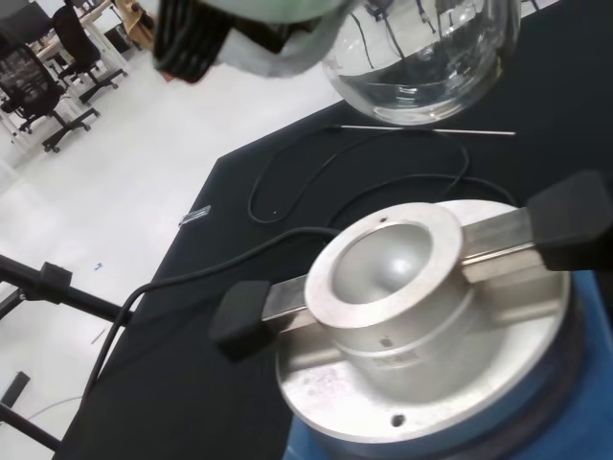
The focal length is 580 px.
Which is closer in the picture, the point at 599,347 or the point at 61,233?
the point at 599,347

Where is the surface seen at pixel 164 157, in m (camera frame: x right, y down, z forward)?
(-0.954, -0.484, 3.860)

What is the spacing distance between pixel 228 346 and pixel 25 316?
2.976m

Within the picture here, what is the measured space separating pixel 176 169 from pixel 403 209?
339.8 centimetres

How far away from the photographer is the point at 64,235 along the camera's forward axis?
3.676m

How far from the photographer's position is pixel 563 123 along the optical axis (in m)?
0.487

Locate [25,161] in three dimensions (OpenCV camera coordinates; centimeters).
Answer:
(-293.9, -72.2, 611.9)

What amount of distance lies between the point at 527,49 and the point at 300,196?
0.933ft

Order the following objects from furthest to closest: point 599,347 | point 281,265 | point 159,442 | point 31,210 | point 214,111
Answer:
point 31,210 → point 214,111 → point 281,265 → point 159,442 → point 599,347

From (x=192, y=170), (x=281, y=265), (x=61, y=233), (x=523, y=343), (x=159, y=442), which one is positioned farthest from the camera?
(x=61, y=233)

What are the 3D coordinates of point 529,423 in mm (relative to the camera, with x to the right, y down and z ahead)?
(84, 73, 225)

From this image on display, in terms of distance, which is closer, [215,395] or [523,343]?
[523,343]

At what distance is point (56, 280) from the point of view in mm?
609

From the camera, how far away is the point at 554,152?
463 mm

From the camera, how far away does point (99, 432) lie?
0.491 m

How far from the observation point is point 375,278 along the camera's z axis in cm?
27.4

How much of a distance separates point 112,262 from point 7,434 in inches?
39.12

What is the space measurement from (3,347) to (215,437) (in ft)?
9.012

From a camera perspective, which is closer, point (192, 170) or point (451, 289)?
point (451, 289)

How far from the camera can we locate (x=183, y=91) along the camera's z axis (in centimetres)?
493.4

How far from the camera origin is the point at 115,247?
3076 millimetres

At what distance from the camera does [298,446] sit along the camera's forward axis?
0.289 meters

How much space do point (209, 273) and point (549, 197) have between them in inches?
16.10
